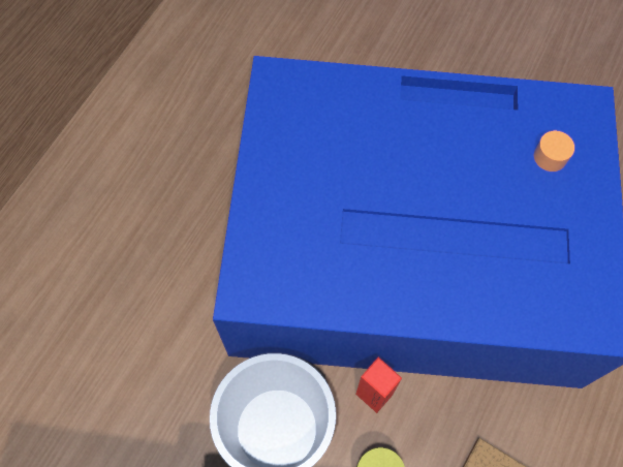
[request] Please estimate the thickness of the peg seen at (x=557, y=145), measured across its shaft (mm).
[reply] 19
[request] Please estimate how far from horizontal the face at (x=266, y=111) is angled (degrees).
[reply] 0
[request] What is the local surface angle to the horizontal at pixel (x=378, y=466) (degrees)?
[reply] 0
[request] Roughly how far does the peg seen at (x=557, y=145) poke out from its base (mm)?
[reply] 12
